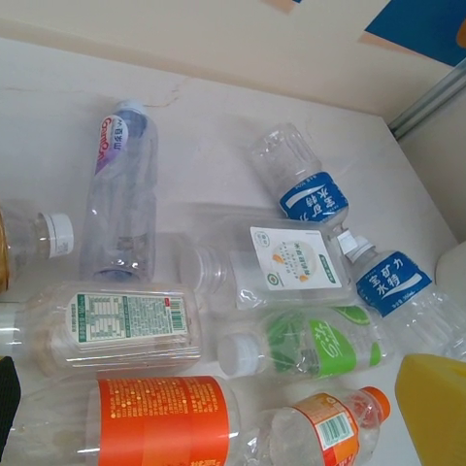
Query: The orange-labelled bottle at (165, 419) stays put; to reach it, must the blue-labelled bottle at (314, 199) move farther from the camera or closer to it?
[A] closer
[B] farther
Result: A
Query: Could you check if the blue-labelled bottle at (314, 199) is to the left or right of the orange-labelled bottle at (165, 419) in this image?
[A] left
[B] right
Result: B
Query: Does the width of the blue-labelled bottle at (314, 199) exceed 2 cm?
[A] Yes
[B] No
Result: A
Query: If the orange-labelled bottle at (165, 419) stays put, which way does the green-labelled bottle at (325, 342) go to reach it, right or left?
[A] right
[B] left
Result: B
